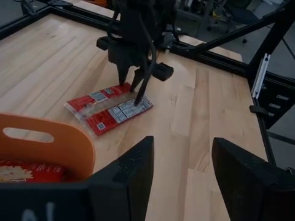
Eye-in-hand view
* **the basket near (32, 141) along-axis offset from the fingertips (centimeters):** 13.5
* **gripper lateral delta to the basket near (32, 141) (centimeters):** left 19.0
